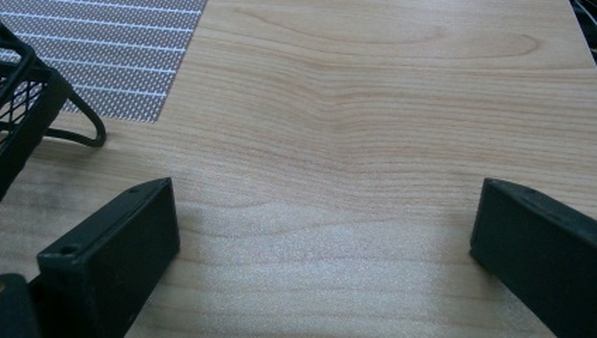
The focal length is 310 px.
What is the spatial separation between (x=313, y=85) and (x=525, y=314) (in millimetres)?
104

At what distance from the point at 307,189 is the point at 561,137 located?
0.098 metres

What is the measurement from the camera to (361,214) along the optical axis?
100mm

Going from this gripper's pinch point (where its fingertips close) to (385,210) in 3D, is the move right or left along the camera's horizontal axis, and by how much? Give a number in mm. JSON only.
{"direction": "right", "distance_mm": 20}

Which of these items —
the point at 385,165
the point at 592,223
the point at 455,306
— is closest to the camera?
the point at 592,223

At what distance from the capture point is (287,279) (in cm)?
9.1

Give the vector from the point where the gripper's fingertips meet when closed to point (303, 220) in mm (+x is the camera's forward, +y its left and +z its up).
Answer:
(-13, 7, -8)

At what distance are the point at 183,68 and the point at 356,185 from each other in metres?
0.087

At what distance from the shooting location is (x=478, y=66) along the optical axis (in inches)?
5.10

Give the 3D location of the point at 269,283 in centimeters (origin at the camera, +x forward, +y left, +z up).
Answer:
(9.1, 0.8, -3.4)

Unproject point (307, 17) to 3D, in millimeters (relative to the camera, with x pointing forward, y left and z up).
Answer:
(143, -5, 71)

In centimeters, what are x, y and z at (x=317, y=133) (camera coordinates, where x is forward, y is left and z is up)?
(11.4, -0.8, 1.4)

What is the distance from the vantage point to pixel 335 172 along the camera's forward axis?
10.7cm

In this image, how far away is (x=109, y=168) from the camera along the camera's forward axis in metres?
0.108

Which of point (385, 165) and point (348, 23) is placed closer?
point (385, 165)

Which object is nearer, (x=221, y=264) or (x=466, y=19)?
(x=221, y=264)

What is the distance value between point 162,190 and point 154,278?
0.068 feet

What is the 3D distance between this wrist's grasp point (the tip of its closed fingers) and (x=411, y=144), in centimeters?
3.8

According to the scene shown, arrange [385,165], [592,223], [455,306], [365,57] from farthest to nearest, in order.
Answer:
[365,57] → [385,165] → [455,306] → [592,223]

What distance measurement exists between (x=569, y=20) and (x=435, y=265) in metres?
0.139

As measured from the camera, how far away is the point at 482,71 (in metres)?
0.129

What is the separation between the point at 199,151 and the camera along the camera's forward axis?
0.111m

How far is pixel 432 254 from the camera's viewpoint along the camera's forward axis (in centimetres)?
9.5

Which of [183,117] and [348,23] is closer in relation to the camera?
[183,117]

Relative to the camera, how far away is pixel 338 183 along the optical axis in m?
0.105

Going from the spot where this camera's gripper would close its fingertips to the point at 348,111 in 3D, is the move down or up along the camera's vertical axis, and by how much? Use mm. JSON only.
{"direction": "up", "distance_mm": 31}

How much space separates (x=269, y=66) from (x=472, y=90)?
0.276 ft
